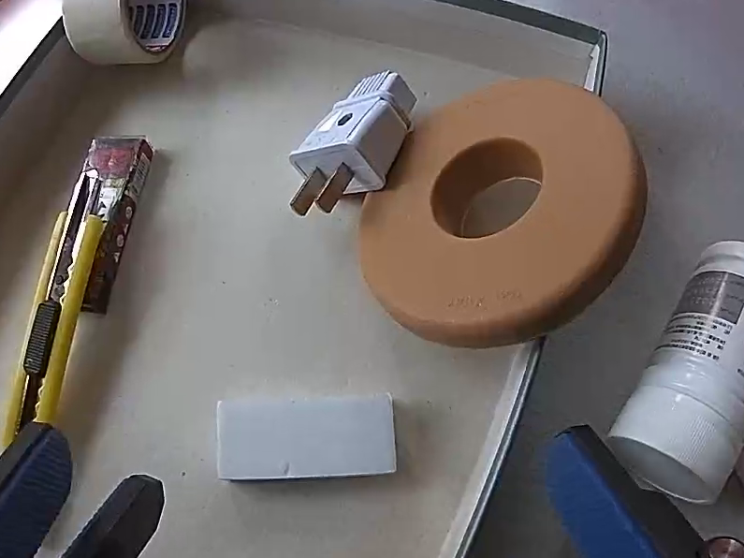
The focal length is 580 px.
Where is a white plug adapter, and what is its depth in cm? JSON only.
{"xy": [354, 152], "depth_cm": 16.2}
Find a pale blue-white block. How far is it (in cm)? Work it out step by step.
Location: (307, 437)
Edges: (216, 440), (395, 434)
Span in the image = sqrt((395 - 216)^2 + (440 - 434)^2) = 179 px
Physical span ≈ 5.0 cm
Depth = focal length * physical span / span in the image = 580 * 5.0 / 179 = 16.2 cm
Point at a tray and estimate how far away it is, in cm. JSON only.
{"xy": [527, 372], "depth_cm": 13.2}
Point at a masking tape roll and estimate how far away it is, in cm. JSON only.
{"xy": [124, 2], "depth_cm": 19.1}
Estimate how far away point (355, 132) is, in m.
0.163
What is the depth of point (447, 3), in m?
0.186
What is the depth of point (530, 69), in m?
0.193
